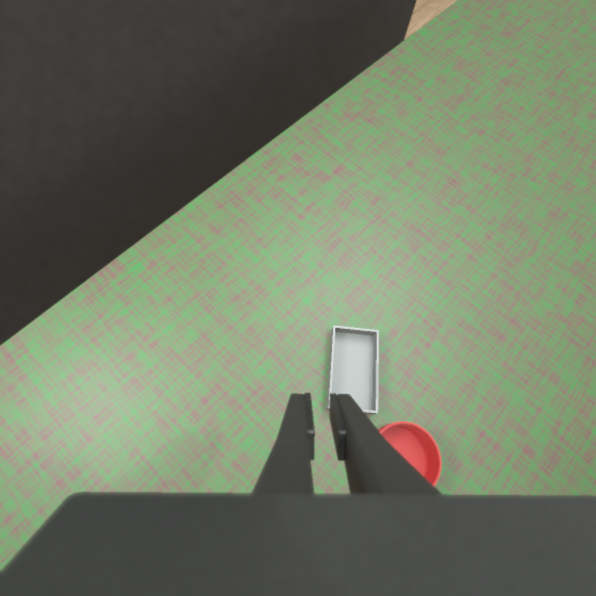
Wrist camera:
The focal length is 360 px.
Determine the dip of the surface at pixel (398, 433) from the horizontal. about 0°
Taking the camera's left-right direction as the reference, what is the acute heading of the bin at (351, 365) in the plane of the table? about 85°
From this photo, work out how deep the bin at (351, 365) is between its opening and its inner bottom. about 1.3 cm
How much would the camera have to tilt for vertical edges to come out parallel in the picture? about 68°
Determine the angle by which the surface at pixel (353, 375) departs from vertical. about 90°
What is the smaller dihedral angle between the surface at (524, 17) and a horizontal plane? about 0°
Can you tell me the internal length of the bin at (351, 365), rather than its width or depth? about 6.8 cm
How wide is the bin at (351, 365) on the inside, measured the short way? about 3.7 cm
